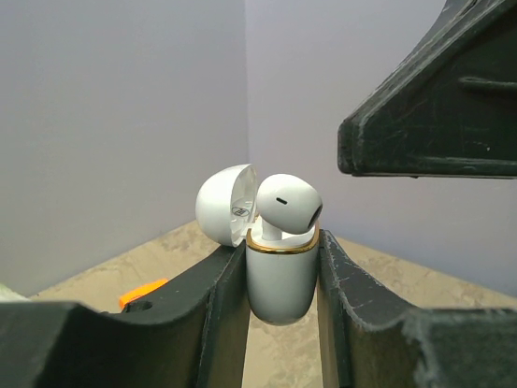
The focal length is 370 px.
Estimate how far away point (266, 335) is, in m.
0.516
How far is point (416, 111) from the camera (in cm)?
8.8
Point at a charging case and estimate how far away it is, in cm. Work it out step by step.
Pixel: (283, 265)
Edges: (224, 170), (309, 305)
Size in pixels = √((309 - 224)² + (305 - 170)²) = 160 px
Actual size ≈ 4.9 cm
Distance from the camera = focal length × actual size / size in pixels = 370 × 4.9 / 160 = 11.3 cm
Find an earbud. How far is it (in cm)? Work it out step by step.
Pixel: (287, 202)
Edges: (258, 211), (321, 197)
Size in pixels = √((321 - 258)² + (211 - 197)²) = 65 px
Actual size ≈ 1.8 cm
Distance from the camera = focal length × actual size / size in pixels = 370 × 1.8 / 65 = 10.2 cm
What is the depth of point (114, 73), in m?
0.607
